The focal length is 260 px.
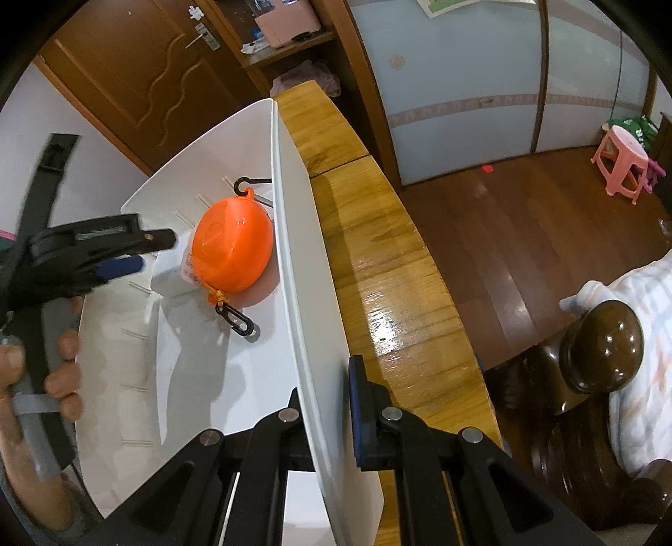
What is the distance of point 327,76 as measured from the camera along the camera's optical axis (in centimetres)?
73.9

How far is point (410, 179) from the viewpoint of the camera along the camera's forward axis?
37.99 inches

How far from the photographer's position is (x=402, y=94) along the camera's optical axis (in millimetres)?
618

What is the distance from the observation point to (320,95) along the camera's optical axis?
1.022 feet

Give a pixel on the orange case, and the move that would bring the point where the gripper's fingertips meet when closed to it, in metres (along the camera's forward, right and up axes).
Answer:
(231, 248), offset (0.032, -0.074, 0.069)

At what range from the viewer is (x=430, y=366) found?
0.139 metres

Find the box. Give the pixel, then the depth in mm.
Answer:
(168,273), 214 mm

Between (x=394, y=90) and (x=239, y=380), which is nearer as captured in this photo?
(x=239, y=380)

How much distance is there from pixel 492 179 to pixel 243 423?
46.72 inches

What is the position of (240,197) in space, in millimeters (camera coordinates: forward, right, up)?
(175, -75, 74)

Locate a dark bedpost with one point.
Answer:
[605,349]

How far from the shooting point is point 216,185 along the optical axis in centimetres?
21.9

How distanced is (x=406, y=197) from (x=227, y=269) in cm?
97.0

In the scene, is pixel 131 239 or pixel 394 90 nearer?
pixel 131 239

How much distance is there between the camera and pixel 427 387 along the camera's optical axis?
0.135 meters

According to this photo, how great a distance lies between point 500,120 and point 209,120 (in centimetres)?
138.6

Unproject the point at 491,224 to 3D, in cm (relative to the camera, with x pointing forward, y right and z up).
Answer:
(82.9, 57.0, 26.8)

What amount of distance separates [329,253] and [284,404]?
11.1cm

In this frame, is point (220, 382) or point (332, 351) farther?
point (220, 382)

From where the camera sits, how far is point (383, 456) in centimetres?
6.5
